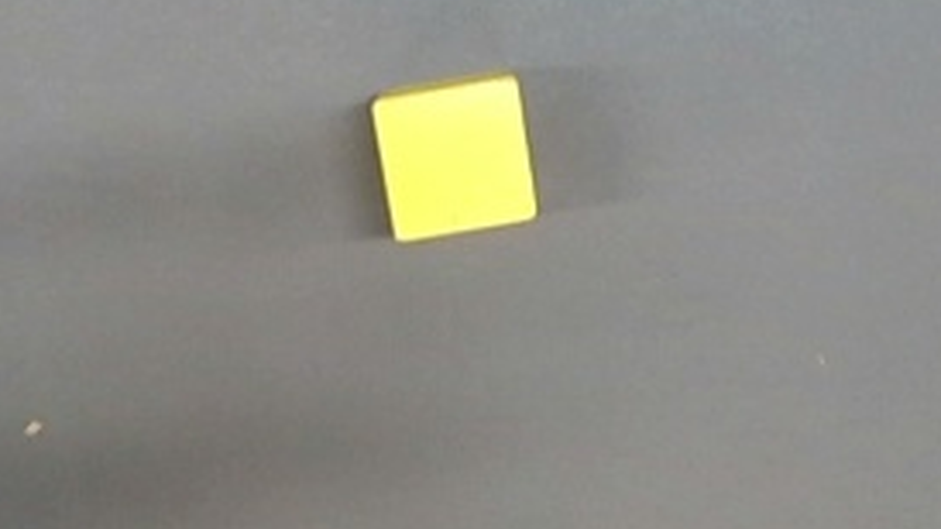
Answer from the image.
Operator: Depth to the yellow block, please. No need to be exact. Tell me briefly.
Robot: Approximately 457 millimetres.
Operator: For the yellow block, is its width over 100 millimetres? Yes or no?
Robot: no
